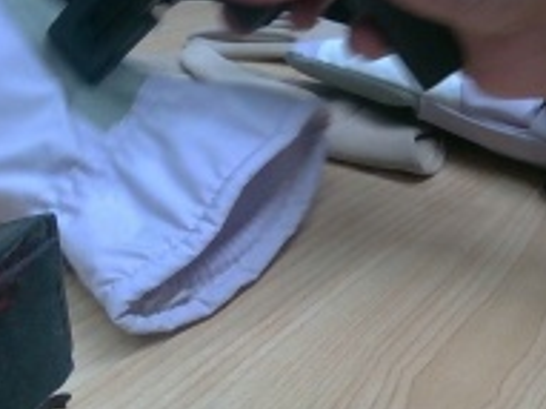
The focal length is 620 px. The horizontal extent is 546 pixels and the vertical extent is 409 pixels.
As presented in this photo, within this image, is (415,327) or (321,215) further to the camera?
(321,215)

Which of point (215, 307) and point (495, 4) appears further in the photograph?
point (215, 307)

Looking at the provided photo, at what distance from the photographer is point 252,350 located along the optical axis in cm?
19.3

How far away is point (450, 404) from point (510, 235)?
0.102 metres

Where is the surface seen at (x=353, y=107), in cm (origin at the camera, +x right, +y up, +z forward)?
(4.5, 5.4, 34.3)

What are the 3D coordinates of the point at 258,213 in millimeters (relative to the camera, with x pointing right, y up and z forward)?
(-5, -3, 226)

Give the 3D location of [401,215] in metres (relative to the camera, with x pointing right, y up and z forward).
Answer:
(0.056, -0.005, 0.266)

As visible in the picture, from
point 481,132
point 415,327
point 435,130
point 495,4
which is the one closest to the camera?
point 495,4

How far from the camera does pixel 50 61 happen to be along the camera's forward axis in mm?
235

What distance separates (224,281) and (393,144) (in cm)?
13.2

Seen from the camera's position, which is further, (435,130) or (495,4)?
(435,130)

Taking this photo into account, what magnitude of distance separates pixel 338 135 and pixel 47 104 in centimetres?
14.6

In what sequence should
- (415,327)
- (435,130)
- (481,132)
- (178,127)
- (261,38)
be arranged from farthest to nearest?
1. (261,38)
2. (435,130)
3. (481,132)
4. (178,127)
5. (415,327)

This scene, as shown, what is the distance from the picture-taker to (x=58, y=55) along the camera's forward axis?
0.234 metres

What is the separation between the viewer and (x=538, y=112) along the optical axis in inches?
10.93

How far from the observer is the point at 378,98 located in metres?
0.330

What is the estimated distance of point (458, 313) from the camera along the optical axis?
8.16 inches

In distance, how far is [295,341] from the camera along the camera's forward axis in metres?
0.196

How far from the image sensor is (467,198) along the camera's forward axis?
27.9 centimetres

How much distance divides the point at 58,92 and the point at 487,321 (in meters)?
0.171

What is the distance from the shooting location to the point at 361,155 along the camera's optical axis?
0.307 metres

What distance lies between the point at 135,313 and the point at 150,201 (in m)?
0.038

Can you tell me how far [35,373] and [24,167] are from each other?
0.492 feet
